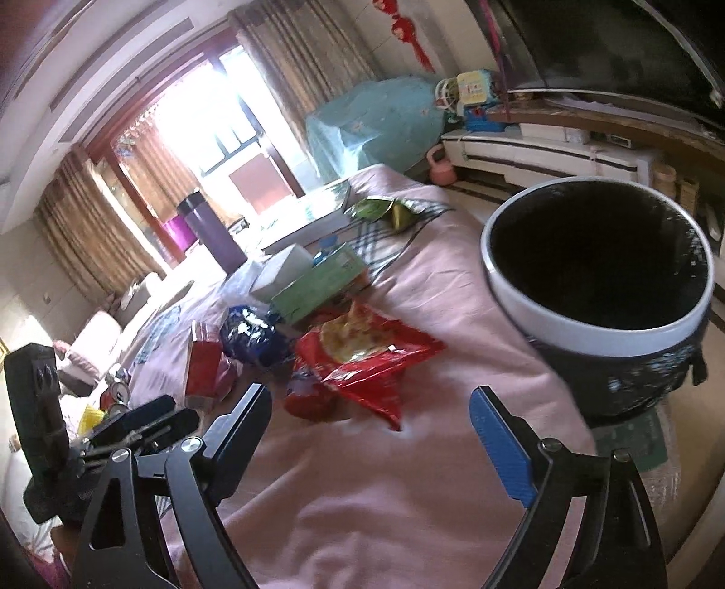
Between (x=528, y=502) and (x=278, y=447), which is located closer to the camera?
(x=528, y=502)

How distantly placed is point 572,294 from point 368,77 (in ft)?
8.689

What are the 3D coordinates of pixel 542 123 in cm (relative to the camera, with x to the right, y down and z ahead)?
(66.3, -71.4, 72.3)

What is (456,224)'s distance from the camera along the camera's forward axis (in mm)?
278

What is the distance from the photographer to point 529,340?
15.3 cm

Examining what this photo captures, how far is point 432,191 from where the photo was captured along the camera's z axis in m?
0.370

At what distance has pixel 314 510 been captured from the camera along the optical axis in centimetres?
13.6

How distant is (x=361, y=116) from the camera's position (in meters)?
1.490

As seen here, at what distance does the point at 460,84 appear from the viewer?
3.460 feet

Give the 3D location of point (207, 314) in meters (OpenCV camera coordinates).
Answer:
(-0.292, 0.005, 0.449)

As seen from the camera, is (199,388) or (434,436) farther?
(199,388)

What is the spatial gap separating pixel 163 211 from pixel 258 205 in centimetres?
141.3

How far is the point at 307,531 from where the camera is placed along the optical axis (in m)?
0.127

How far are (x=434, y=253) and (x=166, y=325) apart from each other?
0.637 m

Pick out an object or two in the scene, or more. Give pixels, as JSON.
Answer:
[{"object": "red snack bag", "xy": [363, 357]}]

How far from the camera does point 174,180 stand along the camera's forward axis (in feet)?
9.214

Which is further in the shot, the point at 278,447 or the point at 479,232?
the point at 479,232

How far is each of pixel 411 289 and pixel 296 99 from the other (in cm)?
248.4
